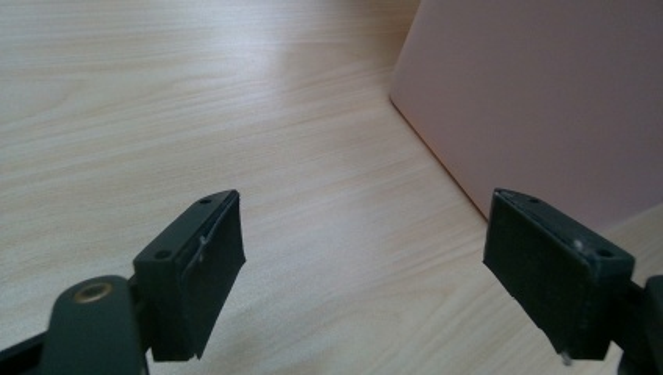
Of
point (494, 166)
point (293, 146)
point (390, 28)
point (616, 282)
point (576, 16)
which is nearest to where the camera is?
point (616, 282)

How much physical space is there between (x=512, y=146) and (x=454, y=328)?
3.54 inches

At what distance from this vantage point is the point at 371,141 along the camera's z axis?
207mm

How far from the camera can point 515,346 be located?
158 mm

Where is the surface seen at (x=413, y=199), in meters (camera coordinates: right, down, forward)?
(0.046, 0.006, 0.191)

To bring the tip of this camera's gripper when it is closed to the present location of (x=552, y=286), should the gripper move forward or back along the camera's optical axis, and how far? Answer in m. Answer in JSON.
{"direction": "back", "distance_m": 0.040}

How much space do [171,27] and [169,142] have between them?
97 mm

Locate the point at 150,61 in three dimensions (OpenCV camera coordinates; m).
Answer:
(-0.109, -0.076, 0.203)

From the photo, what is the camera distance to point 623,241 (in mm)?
207

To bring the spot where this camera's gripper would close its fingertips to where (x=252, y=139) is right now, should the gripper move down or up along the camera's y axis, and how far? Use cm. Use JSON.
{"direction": "up", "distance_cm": 3.4}

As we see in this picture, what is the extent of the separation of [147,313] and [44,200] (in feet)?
0.406

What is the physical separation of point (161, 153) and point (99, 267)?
0.061 metres

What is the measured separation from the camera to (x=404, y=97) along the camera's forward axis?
0.701ft

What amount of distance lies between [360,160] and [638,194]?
123 millimetres

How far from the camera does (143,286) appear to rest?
0.210 ft

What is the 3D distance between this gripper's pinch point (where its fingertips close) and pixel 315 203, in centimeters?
6.5

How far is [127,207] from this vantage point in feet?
0.505

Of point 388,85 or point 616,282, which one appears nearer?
point 616,282

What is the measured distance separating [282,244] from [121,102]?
0.390 ft

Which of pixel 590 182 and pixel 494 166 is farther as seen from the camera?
pixel 494 166

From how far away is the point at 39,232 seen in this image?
14.1 centimetres

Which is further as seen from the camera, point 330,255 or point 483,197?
point 483,197

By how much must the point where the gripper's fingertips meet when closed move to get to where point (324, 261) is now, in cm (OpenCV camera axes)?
(-1.3, 2.7, 4.7)

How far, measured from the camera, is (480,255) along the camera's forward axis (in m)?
0.180

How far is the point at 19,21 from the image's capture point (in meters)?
0.198

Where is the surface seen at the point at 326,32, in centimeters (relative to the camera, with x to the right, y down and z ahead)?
(-0.4, -11.8, 25.6)

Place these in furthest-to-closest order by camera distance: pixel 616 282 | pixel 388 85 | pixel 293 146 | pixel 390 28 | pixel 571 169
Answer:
pixel 390 28 → pixel 388 85 → pixel 293 146 → pixel 571 169 → pixel 616 282
